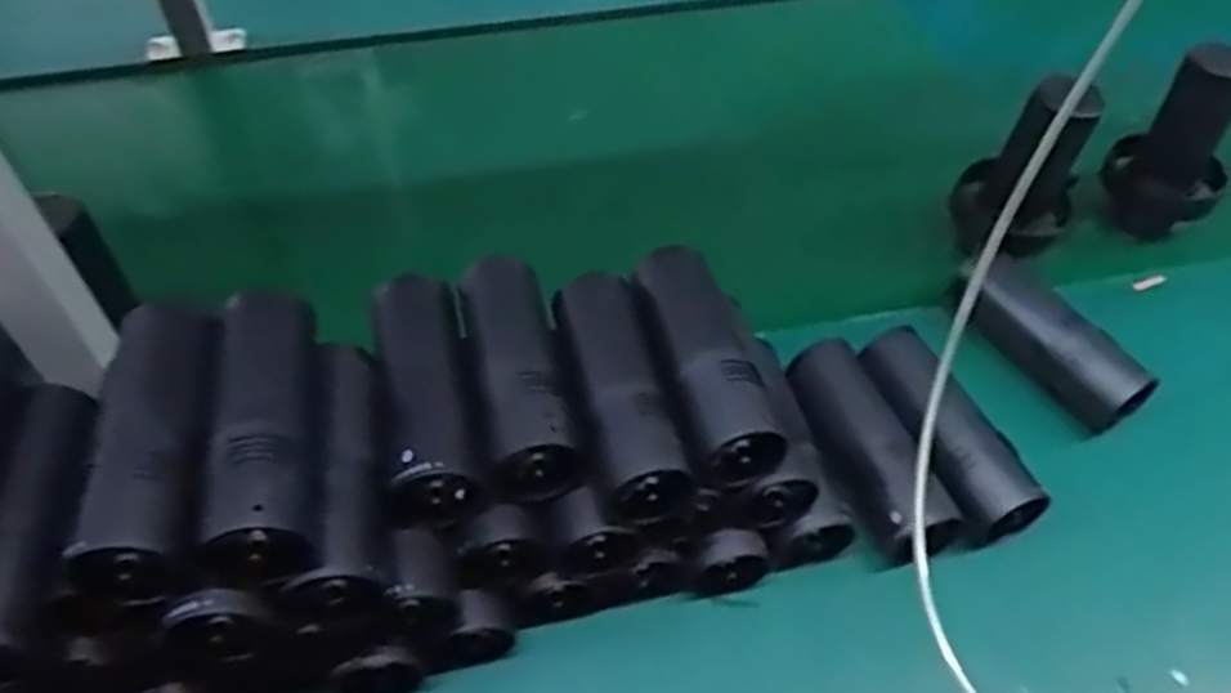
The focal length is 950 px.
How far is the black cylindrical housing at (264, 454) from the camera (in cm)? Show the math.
Endpoints: (260, 292), (255, 579)
Real size ≈ 15.5 cm
Size in the image = √((260 − 255)² + (579 − 292)²) = 287 px
Depth = focal length × real size / size in the image = 950 × 15.5 / 287 = 51.3 cm
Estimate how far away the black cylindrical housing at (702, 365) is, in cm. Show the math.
Endpoints: (665, 248), (750, 480)
Real size ≈ 15.6 cm
Size in the image = √((750 − 665)² + (480 − 248)²) = 247 px
Depth = focal length × real size / size in the image = 950 × 15.6 / 247 = 60.0 cm
